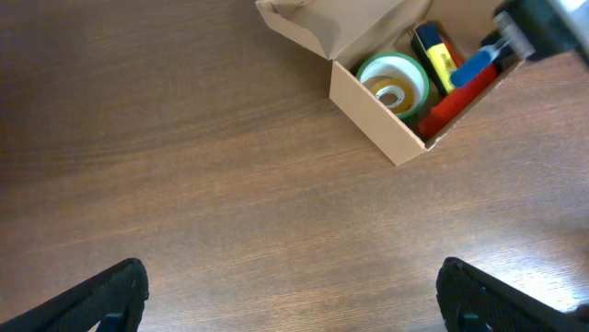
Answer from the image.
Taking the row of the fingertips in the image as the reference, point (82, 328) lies below it.
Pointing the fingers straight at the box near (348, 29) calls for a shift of 2.3 inches right and 2.5 inches up.
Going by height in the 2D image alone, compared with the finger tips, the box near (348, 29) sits higher.
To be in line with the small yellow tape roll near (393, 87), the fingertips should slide 5.2 inches right.
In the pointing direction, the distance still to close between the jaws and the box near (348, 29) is 11.5 inches.
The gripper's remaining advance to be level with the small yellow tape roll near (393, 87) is 13.3 inches.
